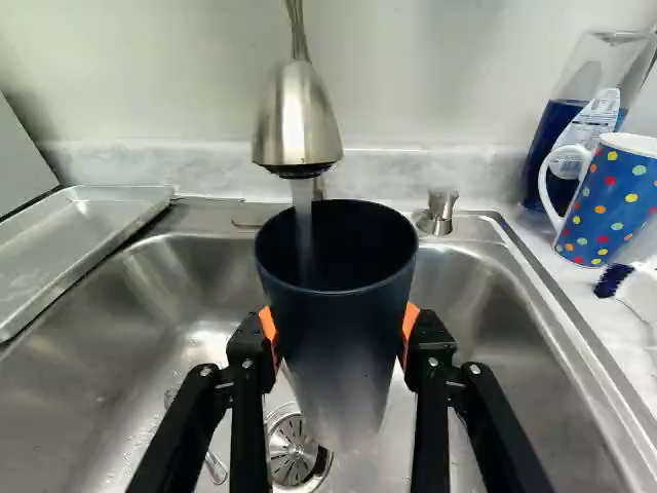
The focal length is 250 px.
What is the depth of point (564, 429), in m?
0.201
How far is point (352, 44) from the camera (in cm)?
33.3
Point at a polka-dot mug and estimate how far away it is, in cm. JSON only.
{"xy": [614, 202], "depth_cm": 25.2}
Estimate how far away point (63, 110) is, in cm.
41.4
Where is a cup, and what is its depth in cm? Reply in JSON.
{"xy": [354, 274], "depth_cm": 17.4}
